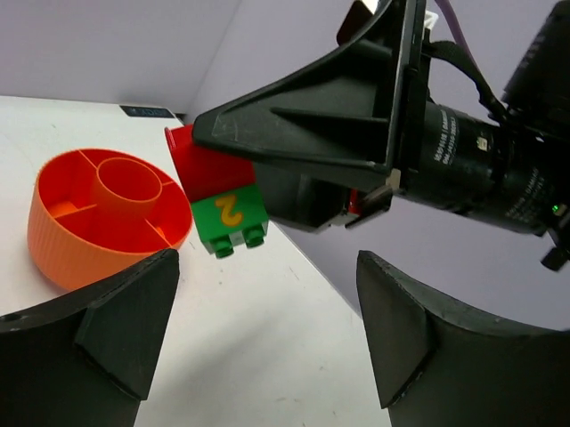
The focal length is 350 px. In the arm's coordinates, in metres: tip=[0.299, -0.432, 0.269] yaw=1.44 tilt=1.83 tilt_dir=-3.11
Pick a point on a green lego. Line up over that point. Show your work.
Green lego: pixel (230, 218)
Spot straight below the gripper: below the image
Gap right in the image ≈ -0.019 m
Gap up in the image ≈ 0.013 m
Image right, in the arm's axes = (cos(yaw), sin(yaw)) = (cos(1.44), sin(1.44)) = (0.130, 0.991)
Image up, in the arm's axes = (-sin(yaw), cos(yaw)) = (-0.991, 0.130)
Move = gap right * image right + gap up * image up = -0.019 * (0.130, 0.991) + 0.013 * (-0.991, 0.130) = (-0.015, -0.017) m
New position = tip + move = (0.299, -0.432) + (-0.015, -0.017) = (0.284, -0.449) m
Length of the move = sqrt((-0.015)^2 + (-0.017)^2) = 0.023 m
Lined up before moving (within 0.02 m)? 0.023 >= 0.02, so no
